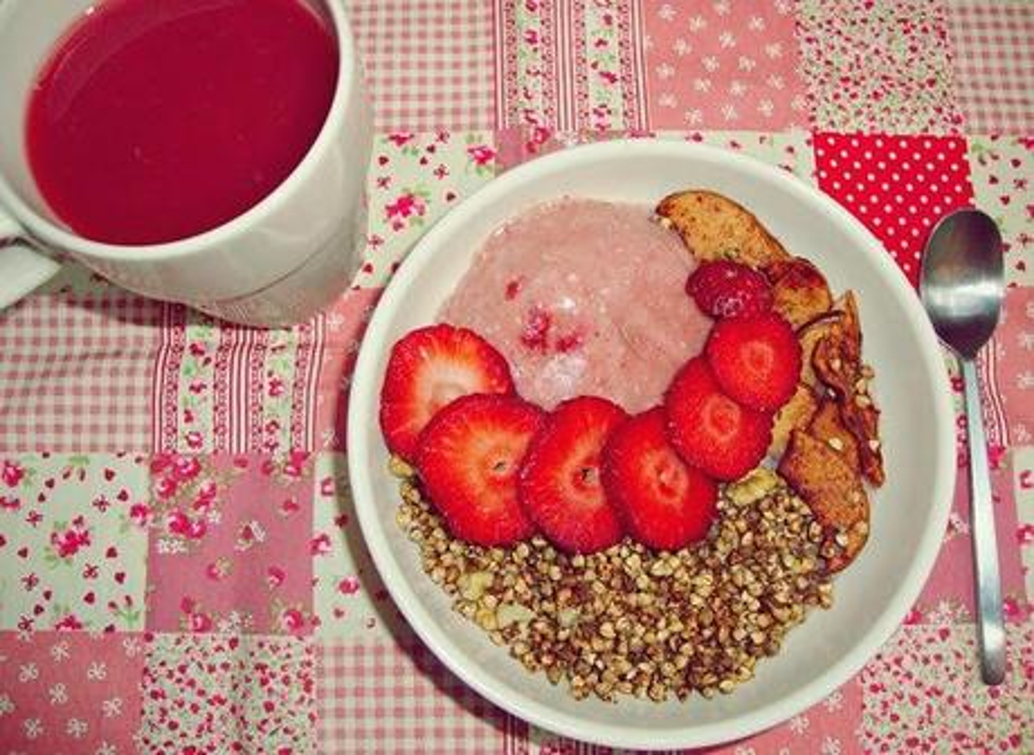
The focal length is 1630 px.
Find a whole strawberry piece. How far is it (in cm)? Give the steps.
Location: (572, 477)
Opposite edges: (569, 551), (574, 398)
Apparent span = sqrt((574 - 569)**2 + (551 - 398)**2) = 153 px
True span ~ 3.9 cm
Distance = focal length * true span / apparent span = 1630 * 3.9 / 153 = 41.5 cm
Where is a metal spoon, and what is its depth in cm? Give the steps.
Location: (969, 331)
Opposite edges: (960, 210), (992, 681)
Apparent span = sqrt((992 - 960)**2 + (681 - 210)**2) = 472 px
True span ~ 14.2 cm
Distance = focal length * true span / apparent span = 1630 * 14.2 / 472 = 49.0 cm
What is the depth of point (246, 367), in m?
0.495
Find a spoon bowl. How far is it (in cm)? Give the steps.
Location: (963, 279)
Opposite edges: (963, 356), (965, 210)
Apparent span = sqrt((965 - 963)**2 + (356 - 210)**2) = 146 px
True span ~ 4.4 cm
Distance = focal length * true span / apparent span = 1630 * 4.4 / 146 = 49.1 cm
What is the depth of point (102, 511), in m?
0.487
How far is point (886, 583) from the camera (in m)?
0.427
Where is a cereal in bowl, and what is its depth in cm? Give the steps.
Location: (632, 457)
Opposite edges: (619, 695), (646, 210)
Apparent span = sqrt((646 - 619)**2 + (695 - 210)**2) = 486 px
True span ~ 12.8 cm
Distance = focal length * true span / apparent span = 1630 * 12.8 / 486 = 42.9 cm
